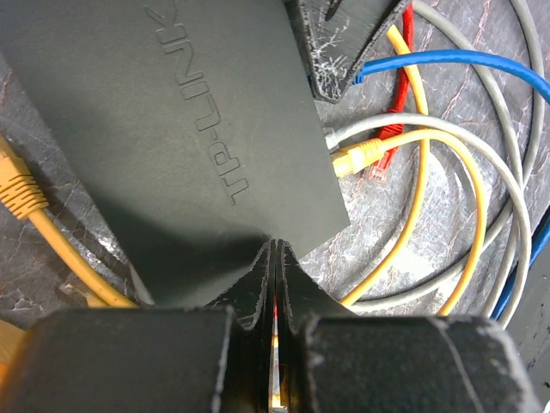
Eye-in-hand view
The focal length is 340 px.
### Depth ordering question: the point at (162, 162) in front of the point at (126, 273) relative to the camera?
Yes

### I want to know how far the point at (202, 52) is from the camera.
0.125 metres

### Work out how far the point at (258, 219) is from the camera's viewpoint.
0.142 metres

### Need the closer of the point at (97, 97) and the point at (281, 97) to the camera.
The point at (97, 97)

